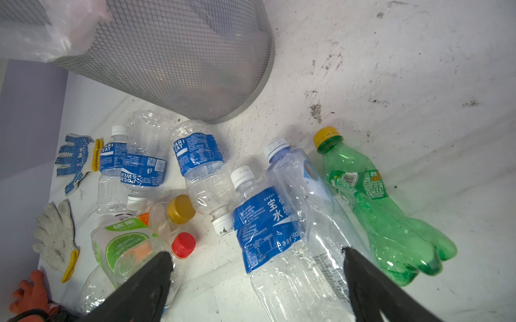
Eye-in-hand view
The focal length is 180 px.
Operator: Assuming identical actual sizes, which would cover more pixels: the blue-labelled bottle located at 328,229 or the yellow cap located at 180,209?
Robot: the blue-labelled bottle
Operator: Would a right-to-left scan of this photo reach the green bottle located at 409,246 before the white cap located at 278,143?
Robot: yes
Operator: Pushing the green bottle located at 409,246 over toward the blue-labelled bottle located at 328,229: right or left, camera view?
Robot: left
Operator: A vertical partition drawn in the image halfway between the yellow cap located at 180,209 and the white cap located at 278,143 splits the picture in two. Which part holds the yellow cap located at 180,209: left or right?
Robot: left
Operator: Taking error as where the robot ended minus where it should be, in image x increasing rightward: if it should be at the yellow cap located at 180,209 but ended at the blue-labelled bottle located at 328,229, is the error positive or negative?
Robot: positive
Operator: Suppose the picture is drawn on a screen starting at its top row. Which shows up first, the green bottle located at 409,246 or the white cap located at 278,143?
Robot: the white cap
